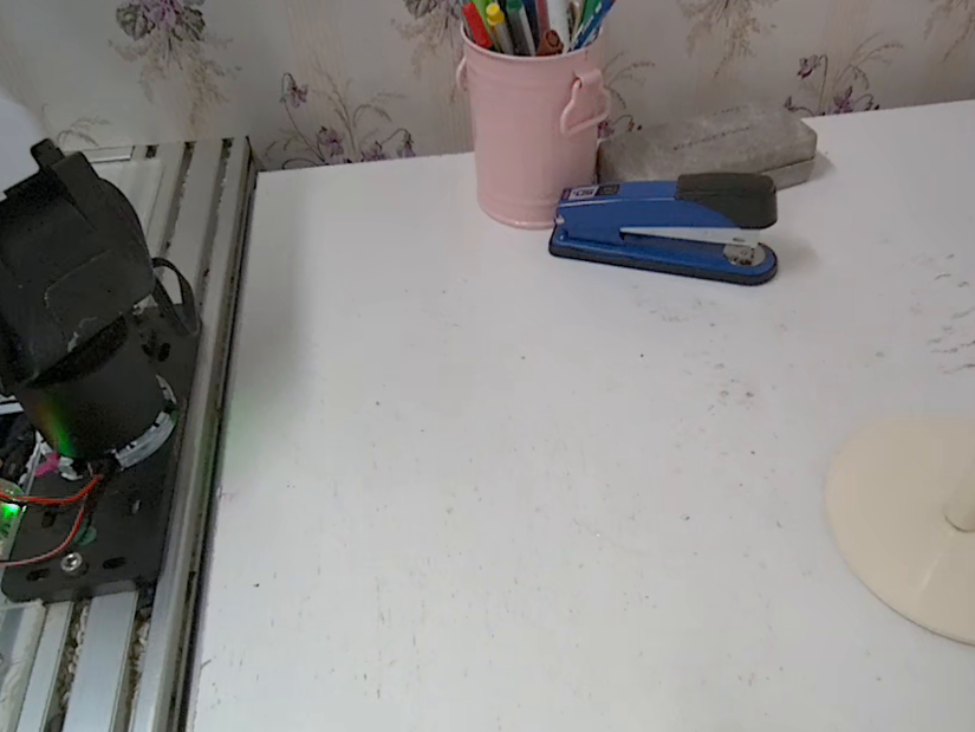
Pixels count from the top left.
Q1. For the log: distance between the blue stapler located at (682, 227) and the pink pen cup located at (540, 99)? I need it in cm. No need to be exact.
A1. 12

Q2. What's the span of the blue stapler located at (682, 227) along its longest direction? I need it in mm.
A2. 140

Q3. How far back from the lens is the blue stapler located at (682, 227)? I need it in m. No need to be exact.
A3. 0.53

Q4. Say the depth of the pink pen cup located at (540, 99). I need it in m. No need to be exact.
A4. 0.51

